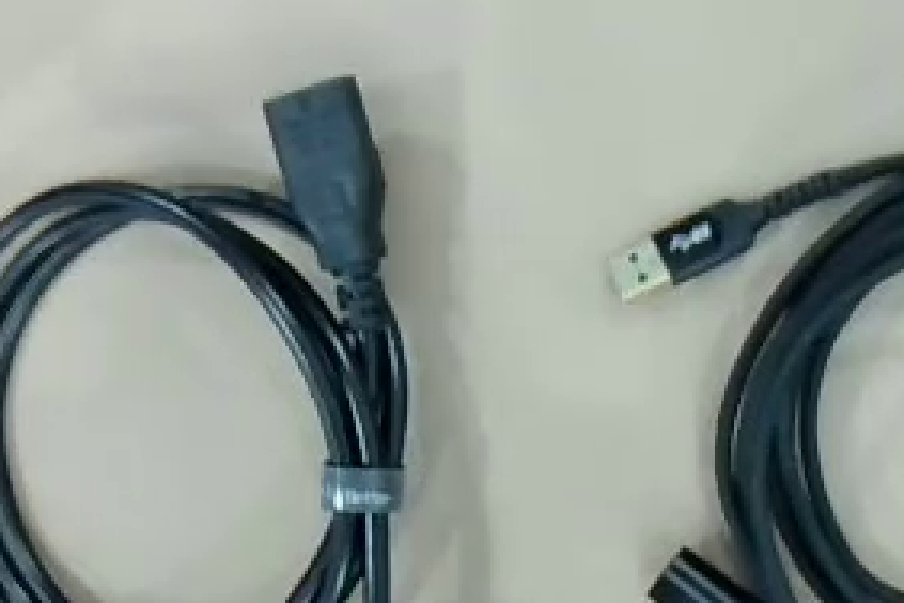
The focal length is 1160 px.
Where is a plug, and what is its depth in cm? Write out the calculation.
Pixel: (322, 139)
Edges: (310, 88), (360, 280)
Size in the image = √((360 − 310)² + (280 − 88)²) = 198 px
Physical size ≈ 4.7 cm
Distance = focal length × physical size / size in the image = 1160 × 4.7 / 198 = 27.5 cm
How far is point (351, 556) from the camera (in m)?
0.281
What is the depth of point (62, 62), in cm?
30.6
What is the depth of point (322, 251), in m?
0.269
